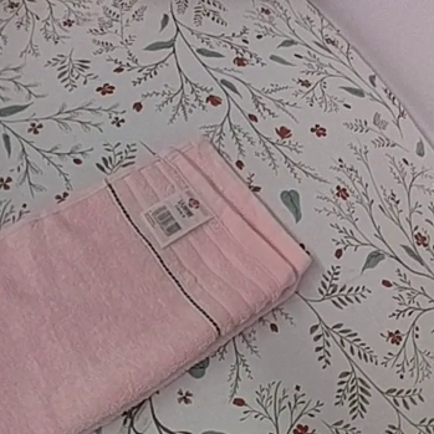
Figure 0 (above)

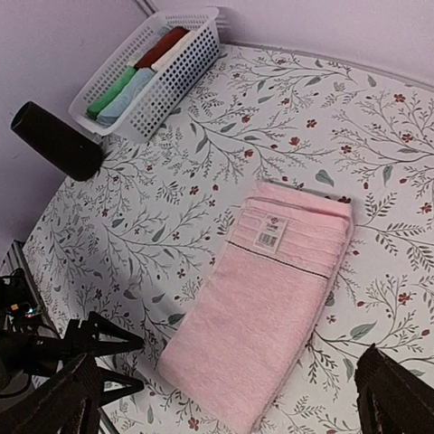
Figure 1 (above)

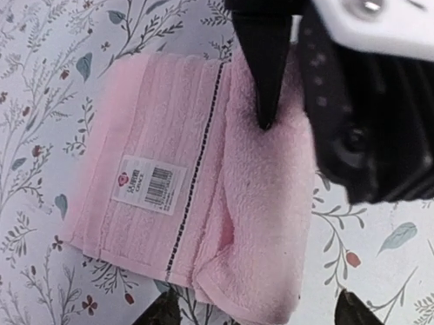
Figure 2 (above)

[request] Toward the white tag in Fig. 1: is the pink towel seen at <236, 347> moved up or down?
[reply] Up
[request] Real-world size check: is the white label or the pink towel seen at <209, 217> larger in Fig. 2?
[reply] The pink towel
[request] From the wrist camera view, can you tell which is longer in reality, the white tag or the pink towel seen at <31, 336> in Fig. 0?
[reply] The pink towel
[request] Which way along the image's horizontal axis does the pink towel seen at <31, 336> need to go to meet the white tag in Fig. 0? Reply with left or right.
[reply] Right
